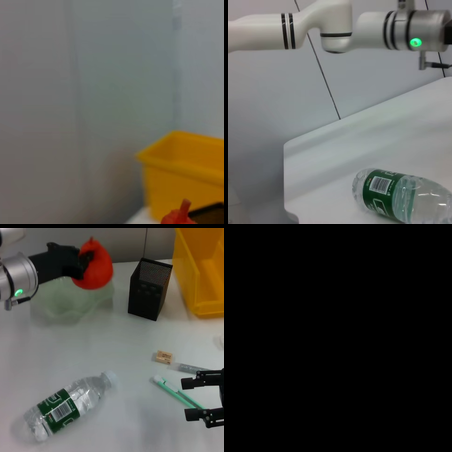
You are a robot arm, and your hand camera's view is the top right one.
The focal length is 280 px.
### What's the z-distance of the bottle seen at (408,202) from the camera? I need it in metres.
0.347 metres

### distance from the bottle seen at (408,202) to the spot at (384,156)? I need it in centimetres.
23.4 centimetres

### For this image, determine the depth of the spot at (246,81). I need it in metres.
0.842 metres

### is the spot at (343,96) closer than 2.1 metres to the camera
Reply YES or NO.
YES

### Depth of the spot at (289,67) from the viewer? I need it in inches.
34.0 inches

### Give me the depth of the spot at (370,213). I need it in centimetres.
42.7 centimetres

